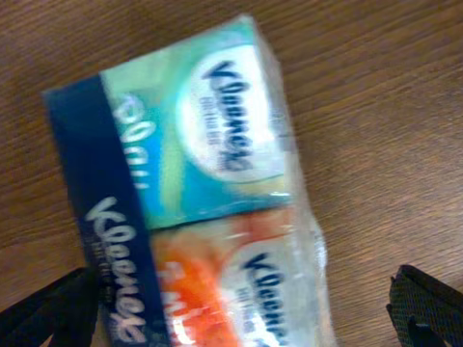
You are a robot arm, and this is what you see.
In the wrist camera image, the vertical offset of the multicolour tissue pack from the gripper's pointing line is 2 centimetres up.
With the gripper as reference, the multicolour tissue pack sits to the left.
